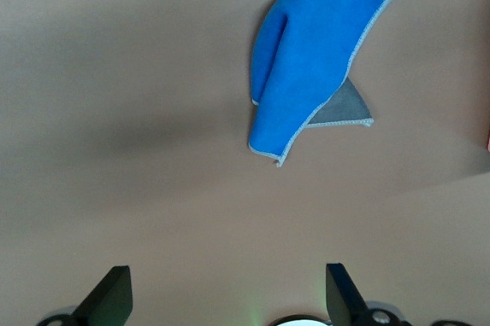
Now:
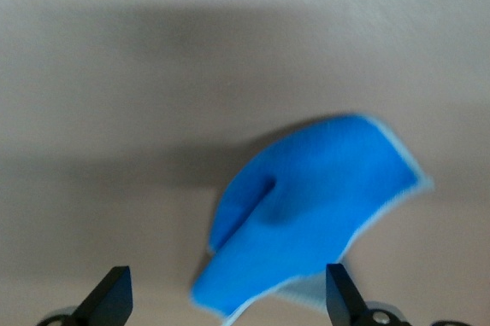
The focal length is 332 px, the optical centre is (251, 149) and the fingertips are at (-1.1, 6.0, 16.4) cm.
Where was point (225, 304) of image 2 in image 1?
[276, 144]
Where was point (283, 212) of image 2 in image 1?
[298, 44]
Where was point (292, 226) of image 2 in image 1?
[307, 54]
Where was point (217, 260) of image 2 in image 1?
[262, 105]
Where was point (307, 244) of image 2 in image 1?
[320, 68]
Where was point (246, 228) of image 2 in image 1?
[276, 66]
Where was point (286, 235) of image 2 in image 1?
[305, 62]
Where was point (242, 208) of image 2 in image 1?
[270, 53]
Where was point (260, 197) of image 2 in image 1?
[280, 35]
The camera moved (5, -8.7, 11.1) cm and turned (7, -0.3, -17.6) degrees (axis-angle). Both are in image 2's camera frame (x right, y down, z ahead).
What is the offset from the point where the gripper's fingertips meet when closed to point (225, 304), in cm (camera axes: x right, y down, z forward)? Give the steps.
In image 1: (276, 144)
Lens distortion: small
Without the rotation = (276, 144) rotated by (-7, 0.3, 17.6) degrees = (272, 192)
Parallax in y = 192 − 304 = -112 px
Pixels from centre = 192 − 149 = 43 px
Depth = (focal length × move down − pixels from centre × move ahead) / parallax = (332 × (-8.7) − 43 × 11.1) / (-112) = (-2888.4 − 477.3) / (-112) = -3365.7 / (-112) = 30.1 cm
Right of the camera ≈ -2.4 cm
Down from the camera ≈ 14.2 cm
Offset = (right, down, depth) − fingertips = (-2.4, 14.2, 30.1) − (-1.1, 6.0, 16.4) = (-1.3, 8.2, 13.7) cm
Is that point where the fingertips would close? no
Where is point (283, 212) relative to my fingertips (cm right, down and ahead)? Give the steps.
In image 1: (298, 44)
Lens distortion: small
Without the rotation = (298, 44) rotated by (-7, 0.3, 17.6) degrees = (321, 105)
Parallax in y = 105 − 212 = -107 px
Pixels from centre = 105 − 149 = -44 px
Depth = (focal length × move down − pixels from centre × move ahead) / parallax = (332 × (-8.7) − (-44) × 11.1) / (-107) = (-2888.4 − (-488.4)) / (-107) = -2400 / (-107) = 22.4 cm
Right of the camera = (x − centre x) × depth / focal length = (283 − 251) × 22.4 / 332 = 2.2 cm
Down from the camera = (y − centre y) × depth / focal length = (212 − 149) × 22.4 / 332 = 4.3 cm
Offset = (right, down, depth) − fingertips = (2.2, 4.3, 22.4) − (-1.1, 6.0, 16.4) = (3.3, -1.7, 6.0) cm
Is that point where the fingertips would close? no
